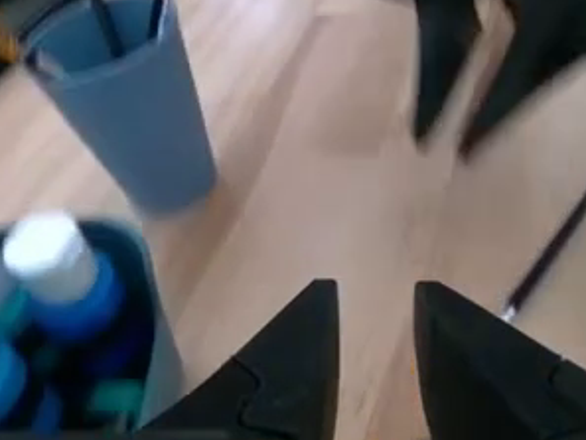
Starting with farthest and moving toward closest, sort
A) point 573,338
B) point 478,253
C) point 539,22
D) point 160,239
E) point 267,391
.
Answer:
point 160,239, point 478,253, point 573,338, point 539,22, point 267,391

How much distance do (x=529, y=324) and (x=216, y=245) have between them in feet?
0.55

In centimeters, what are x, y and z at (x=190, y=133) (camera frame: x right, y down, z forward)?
(-5.6, -4.8, 35.3)

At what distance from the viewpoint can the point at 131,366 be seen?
0.26 m

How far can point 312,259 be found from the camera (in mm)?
331

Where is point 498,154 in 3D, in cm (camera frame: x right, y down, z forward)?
(11.5, -3.6, 35.1)

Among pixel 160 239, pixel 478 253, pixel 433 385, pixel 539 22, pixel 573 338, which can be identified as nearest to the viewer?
pixel 433 385

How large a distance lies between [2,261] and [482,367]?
20.7 centimetres

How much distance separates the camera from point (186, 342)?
31.4 centimetres

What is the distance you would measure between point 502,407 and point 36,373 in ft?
0.71

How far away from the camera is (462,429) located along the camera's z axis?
80 millimetres

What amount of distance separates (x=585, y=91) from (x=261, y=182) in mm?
200

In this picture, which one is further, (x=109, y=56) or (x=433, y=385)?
(x=109, y=56)

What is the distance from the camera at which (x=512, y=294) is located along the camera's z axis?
0.29 meters

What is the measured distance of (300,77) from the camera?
1.460 ft

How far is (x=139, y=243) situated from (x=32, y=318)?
47 millimetres

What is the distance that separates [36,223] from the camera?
0.775 feet

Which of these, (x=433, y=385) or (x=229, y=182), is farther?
(x=229, y=182)

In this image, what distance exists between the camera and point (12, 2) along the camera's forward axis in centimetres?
282.8

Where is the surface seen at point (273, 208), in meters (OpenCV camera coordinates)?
(-0.011, -0.007, 0.363)

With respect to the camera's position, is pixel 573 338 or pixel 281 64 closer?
pixel 573 338

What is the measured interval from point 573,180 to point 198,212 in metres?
0.21

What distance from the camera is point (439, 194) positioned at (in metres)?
0.34
